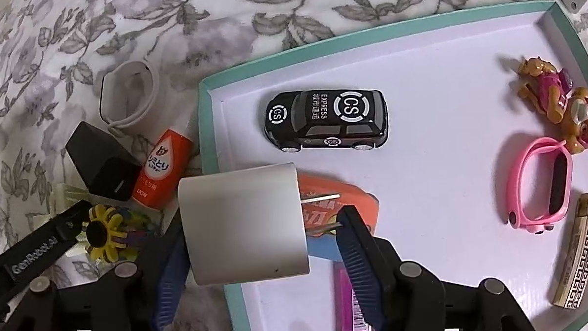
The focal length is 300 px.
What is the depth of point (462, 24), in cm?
16.3
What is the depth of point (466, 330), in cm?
5.6
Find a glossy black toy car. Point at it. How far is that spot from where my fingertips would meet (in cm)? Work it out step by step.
Where the fingertips would meet: pixel (266, 217), depth ≈ 12.9 cm
Glossy black toy car: pixel (319, 116), depth ≈ 15.7 cm
Ahead = object depth − fingertip depth = 15.7 − 12.9 = 2.8 cm
Right of the fingertips ≈ 2.8 cm
Down from the fingertips ≈ -4.6 cm
Straight-line distance = √(ahead² + right² + down²) = √(2.8² + 2.8² + (-4.6)²) = 6.1 cm
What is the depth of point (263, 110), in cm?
19.6
